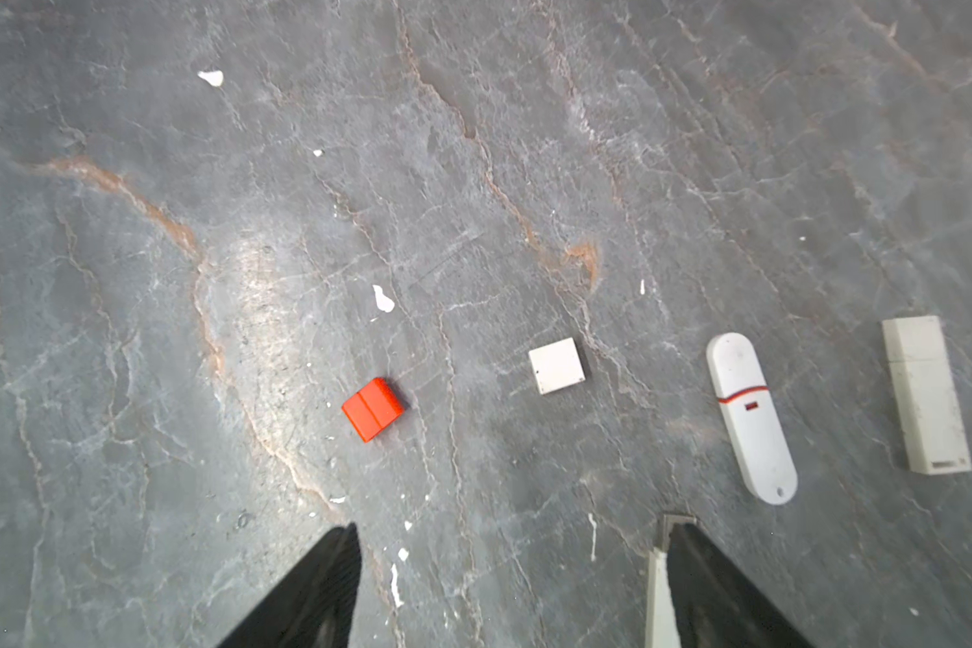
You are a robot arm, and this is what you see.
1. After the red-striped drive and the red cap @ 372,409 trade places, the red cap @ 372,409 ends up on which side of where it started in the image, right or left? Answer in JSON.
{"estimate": "right"}
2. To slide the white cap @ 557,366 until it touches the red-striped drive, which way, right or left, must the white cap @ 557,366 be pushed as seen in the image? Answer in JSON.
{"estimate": "right"}
